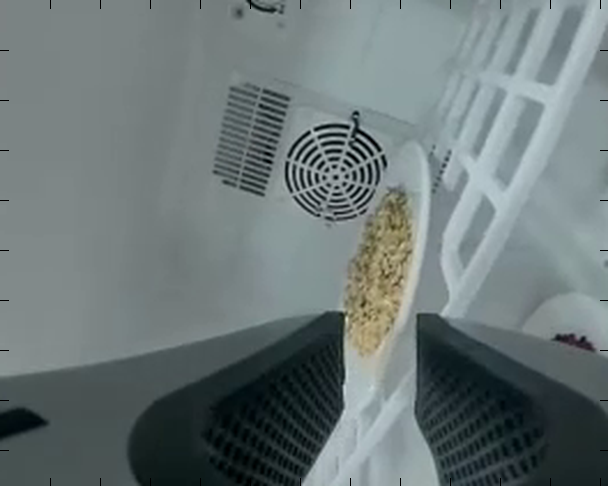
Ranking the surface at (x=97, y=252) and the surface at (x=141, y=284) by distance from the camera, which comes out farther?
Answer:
surface at (x=141, y=284)
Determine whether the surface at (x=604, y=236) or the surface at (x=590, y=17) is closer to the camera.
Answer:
surface at (x=590, y=17)
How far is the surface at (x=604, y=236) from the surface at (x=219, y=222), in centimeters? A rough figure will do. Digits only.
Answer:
34
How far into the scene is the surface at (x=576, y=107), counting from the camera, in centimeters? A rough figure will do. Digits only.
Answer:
21
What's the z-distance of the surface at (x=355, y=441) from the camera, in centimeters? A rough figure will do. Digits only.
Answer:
18
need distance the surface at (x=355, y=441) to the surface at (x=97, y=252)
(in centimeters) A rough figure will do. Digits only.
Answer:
19
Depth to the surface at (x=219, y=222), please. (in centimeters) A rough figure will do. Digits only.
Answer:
31
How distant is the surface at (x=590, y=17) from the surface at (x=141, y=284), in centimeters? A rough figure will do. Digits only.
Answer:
34
